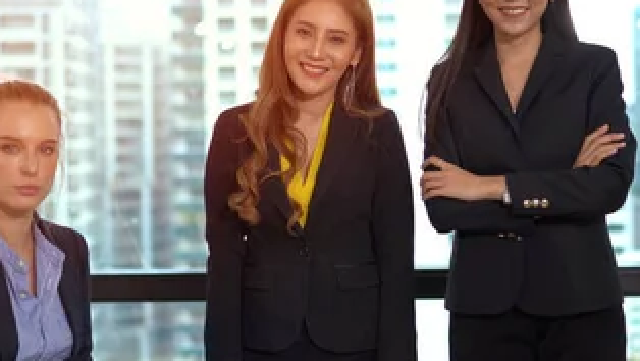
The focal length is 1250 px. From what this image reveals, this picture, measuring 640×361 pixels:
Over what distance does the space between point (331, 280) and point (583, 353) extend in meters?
0.63

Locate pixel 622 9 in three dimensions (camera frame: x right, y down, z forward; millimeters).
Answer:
(976, -552, 4020)

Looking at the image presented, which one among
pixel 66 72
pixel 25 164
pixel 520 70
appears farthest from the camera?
pixel 66 72

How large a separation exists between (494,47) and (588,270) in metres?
0.61

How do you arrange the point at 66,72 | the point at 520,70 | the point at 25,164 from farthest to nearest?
1. the point at 66,72
2. the point at 520,70
3. the point at 25,164

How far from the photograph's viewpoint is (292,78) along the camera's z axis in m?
2.94

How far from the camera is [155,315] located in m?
4.10

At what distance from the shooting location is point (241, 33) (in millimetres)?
4092

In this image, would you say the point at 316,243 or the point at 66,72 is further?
the point at 66,72

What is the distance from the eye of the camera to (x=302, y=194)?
2901mm

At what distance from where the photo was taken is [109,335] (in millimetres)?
4117

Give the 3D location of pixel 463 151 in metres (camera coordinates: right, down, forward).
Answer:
(0.36, -0.07, 3.10)

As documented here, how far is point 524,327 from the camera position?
9.73 feet

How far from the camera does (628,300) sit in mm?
4024

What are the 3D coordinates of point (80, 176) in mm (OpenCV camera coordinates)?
(-781, -13, 4113)

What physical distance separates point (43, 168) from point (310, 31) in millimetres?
688

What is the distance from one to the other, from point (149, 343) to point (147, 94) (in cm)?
81

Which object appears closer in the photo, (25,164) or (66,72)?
(25,164)

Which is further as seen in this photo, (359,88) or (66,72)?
(66,72)

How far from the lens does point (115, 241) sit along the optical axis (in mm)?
4094

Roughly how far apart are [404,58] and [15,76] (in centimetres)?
127

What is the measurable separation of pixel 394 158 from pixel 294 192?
0.83ft

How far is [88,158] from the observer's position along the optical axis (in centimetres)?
411
